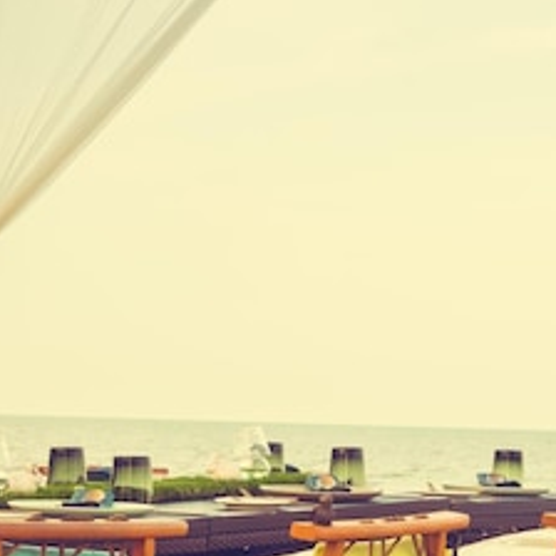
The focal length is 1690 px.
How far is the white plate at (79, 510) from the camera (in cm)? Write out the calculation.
Opposite edges: (3, 509), (155, 511)
True span ≈ 29.0 cm
Apparent span = sqrt((155 - 3)^2 + (511 - 509)^2) = 152 px
Depth = focal length * true span / apparent span = 1690 * 29.0 / 152 = 322.4 cm
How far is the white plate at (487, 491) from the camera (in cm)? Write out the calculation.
Opposite edges: (441, 490), (548, 494)
True span ≈ 27.5 cm
Apparent span = sqrt((548 - 441)^2 + (494 - 490)^2) = 107 px
Depth = focal length * true span / apparent span = 1690 * 27.5 / 107 = 434.3 cm
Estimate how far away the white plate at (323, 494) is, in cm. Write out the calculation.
Opposite edges: (252, 494), (380, 494)
True span ≈ 29.3 cm
Apparent span = 380 - 252 = 128 px
Depth = focal length * true span / apparent span = 1690 * 29.3 / 128 = 386.9 cm
